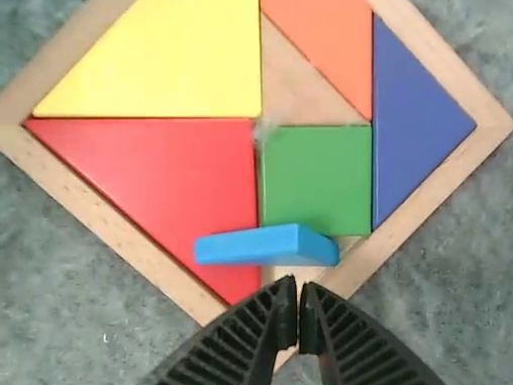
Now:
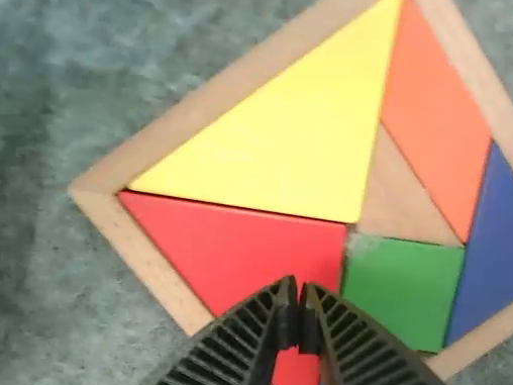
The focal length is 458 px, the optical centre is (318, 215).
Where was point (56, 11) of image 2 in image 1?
out of view
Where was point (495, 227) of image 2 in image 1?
[398, 104]
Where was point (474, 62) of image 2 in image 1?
out of view
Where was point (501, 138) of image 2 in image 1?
[386, 16]
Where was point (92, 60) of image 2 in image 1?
out of view
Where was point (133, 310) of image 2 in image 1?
[66, 245]
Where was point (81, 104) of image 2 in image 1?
out of view
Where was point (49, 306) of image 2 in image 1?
out of view
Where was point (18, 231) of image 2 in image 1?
out of view
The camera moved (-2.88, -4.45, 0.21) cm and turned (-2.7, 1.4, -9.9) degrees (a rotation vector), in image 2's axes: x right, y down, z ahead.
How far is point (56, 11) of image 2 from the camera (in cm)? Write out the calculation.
In image 1: out of view, so can't triangulate
Depth by eye ~ 13.9 cm
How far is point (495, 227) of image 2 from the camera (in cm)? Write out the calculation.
In image 1: (398, 104)
Lens distortion: small
Corrected for the turn = (398, 104) rotated by (2.7, -1.4, 9.9) degrees = (407, 96)
Parallax in y = 96 - 227 = -131 px
Pixels from centre = 96 - 215 = -119 px
Depth = (focal length * move down - pixels from centre * move ahead) / parallax = (458 * (-4.45) - (-119) * 0.21) / (-131) = (-2038.1 - (-24.99)) / (-131) = -2013.11 / (-131) = 15.4 cm
